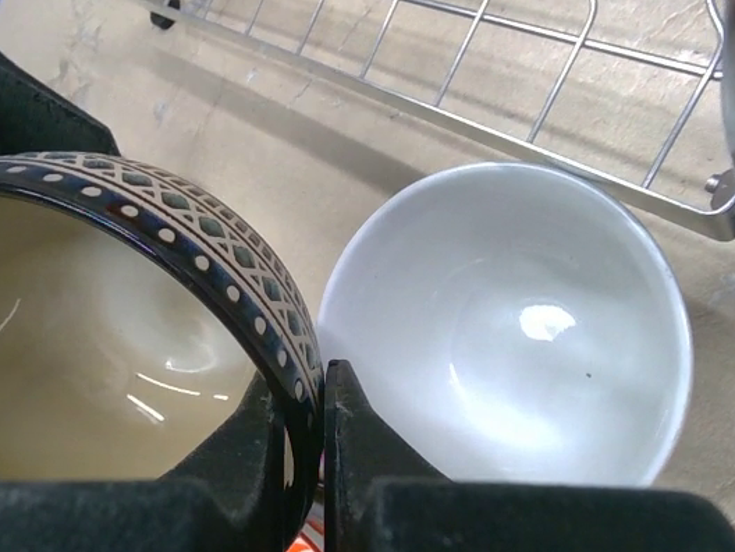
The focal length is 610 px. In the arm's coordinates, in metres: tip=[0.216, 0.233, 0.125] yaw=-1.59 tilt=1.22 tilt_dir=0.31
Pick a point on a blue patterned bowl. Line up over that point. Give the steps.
Blue patterned bowl: pixel (163, 220)
Where the gripper would land: (499, 389)
Error right in the picture ≈ 0.017 m, ignoring height (the point only appears left of the landing spot because of the viewpoint)
Error up in the picture ≈ 0.020 m
Picture right, in the arm's axes = (cos(yaw), sin(yaw)) = (cos(-1.59), sin(-1.59)) = (-0.019, -1.000)
Picture up, in the arm's axes = (-sin(yaw), cos(yaw)) = (1.000, -0.019)
Move = error right × picture right + error up × picture up = 0.017 × (-0.019, -1.000) + 0.020 × (1.000, -0.019) = (0.020, -0.017) m
Goal = tip + move = (0.216, 0.233) + (0.020, -0.017) = (0.236, 0.216) m
Length of the move = √(0.020² + (-0.017)²) = 0.026 m
Lined up before moving (within 0.02 m)? 0.026 ≥ 0.02, so no
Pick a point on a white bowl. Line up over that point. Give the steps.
White bowl: pixel (503, 315)
Where the gripper would land: (499, 389)
Error right in the picture ≈ 0.004 m
Error up in the picture ≈ 0.028 m
Picture right, in the arm's axes = (cos(yaw), sin(yaw)) = (cos(-1.59), sin(-1.59)) = (-0.019, -1.000)
Picture up, in the arm's axes = (-sin(yaw), cos(yaw)) = (1.000, -0.019)
Move = error right × picture right + error up × picture up = 0.004 × (-0.019, -1.000) + 0.028 × (1.000, -0.019) = (0.028, -0.005) m
Goal = tip + move = (0.216, 0.233) + (0.028, -0.005) = (0.244, 0.228) m
Length of the move = √(0.028² + (-0.005)²) = 0.028 m
Lined up before moving (within 0.02 m)? 0.028 ≥ 0.02, so no
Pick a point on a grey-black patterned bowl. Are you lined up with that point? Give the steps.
Grey-black patterned bowl: pixel (114, 193)
Where the gripper would land: (499, 389)
Error right in the picture ≈ 0.011 m, ignoring height (the point only appears left of the landing spot because of the viewpoint)
Error up in the picture ≈ 0.025 m
Picture right, in the arm's axes = (cos(yaw), sin(yaw)) = (cos(-1.59), sin(-1.59)) = (-0.019, -1.000)
Picture up, in the arm's axes = (-sin(yaw), cos(yaw)) = (1.000, -0.019)
Move = error right × picture right + error up × picture up = 0.011 × (-0.019, -1.000) + 0.025 × (1.000, -0.019) = (0.025, -0.011) m
Goal = tip + move = (0.216, 0.233) + (0.025, -0.011) = (0.241, 0.222) m
Length of the move = √(0.025² + (-0.011)²) = 0.027 m
Lined up (within 0.02 m)? 0.027 ≥ 0.02, so no
